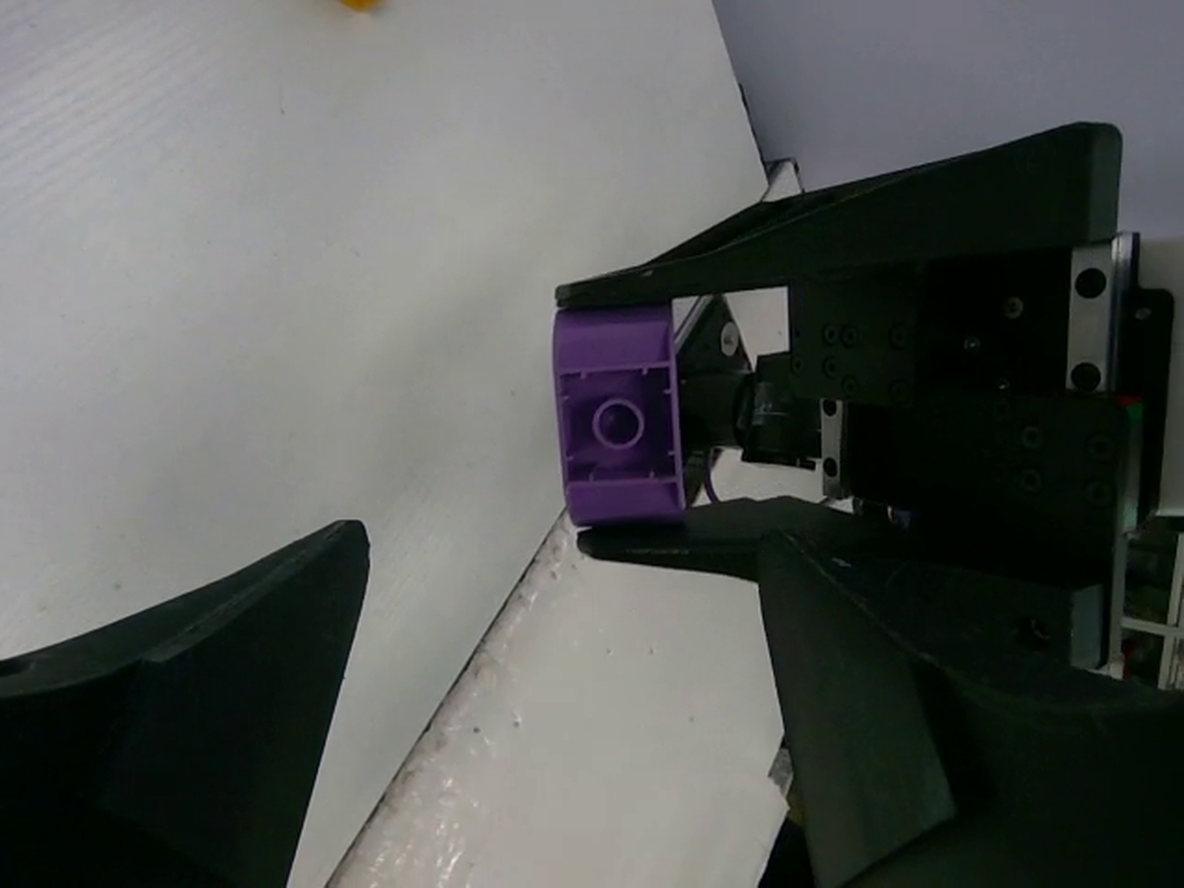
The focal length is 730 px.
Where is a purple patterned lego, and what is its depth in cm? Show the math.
Location: (615, 356)
Edges: (611, 311), (625, 520)
Span in the image = sqrt((625 - 611)^2 + (520 - 311)^2) = 209 px
True span ≈ 5.4 cm
Distance from the camera = focal length * true span / span in the image = 730 * 5.4 / 209 = 18.9 cm
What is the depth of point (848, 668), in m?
0.097
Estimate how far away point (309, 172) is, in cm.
33.0
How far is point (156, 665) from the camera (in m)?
0.077
